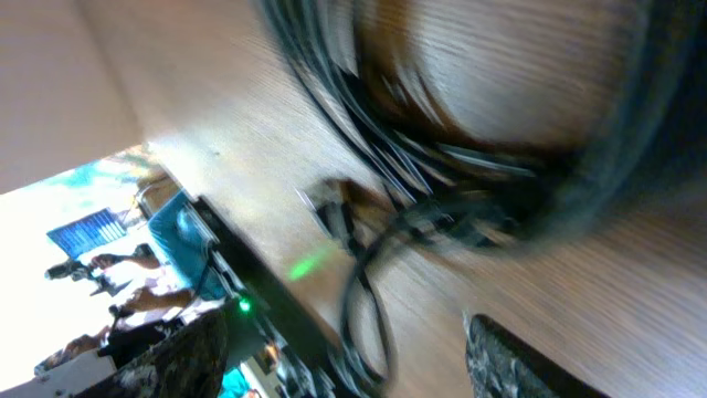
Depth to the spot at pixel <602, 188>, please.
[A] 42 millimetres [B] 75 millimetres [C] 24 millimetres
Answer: B
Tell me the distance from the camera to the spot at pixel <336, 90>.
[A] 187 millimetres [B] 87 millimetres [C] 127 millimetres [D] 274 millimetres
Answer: C
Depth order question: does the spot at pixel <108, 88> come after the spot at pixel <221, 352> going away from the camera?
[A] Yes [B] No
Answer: A
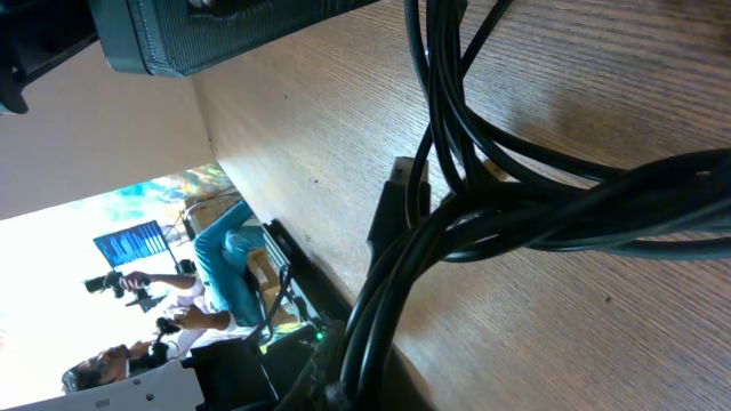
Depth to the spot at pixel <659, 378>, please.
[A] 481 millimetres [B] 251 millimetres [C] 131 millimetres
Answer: C
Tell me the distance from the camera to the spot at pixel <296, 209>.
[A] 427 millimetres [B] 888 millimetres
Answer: A
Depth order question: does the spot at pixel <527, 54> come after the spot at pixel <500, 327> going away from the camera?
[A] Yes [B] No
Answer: B
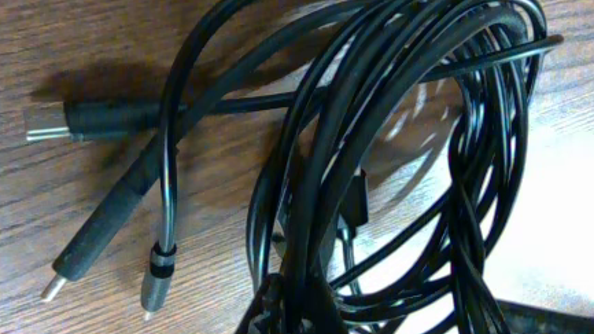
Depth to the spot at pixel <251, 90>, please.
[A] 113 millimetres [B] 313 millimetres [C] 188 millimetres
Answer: A
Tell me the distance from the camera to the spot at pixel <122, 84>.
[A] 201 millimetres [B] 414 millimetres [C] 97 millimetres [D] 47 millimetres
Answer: C
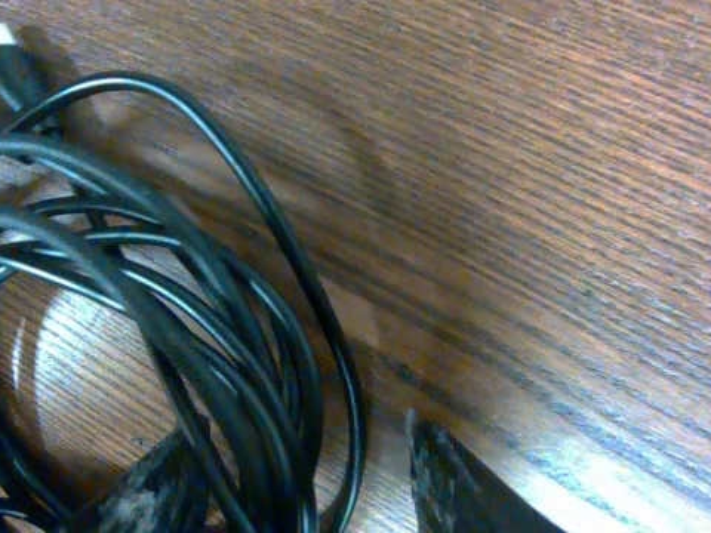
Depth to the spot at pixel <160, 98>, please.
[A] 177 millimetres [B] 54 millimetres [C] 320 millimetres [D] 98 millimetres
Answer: D
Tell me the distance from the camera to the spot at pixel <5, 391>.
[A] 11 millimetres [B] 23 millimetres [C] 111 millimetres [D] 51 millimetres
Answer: C
